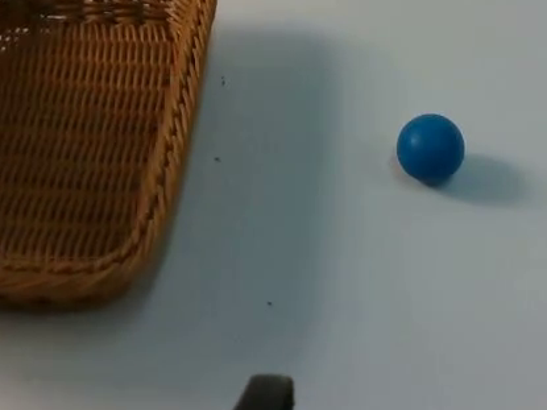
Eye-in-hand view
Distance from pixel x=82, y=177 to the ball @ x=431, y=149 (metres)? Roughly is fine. 0.21
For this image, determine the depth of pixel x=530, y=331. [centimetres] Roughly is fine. 43
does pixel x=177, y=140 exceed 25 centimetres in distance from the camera yep
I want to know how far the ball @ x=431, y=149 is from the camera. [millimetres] 482
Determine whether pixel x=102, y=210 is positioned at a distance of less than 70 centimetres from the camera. yep
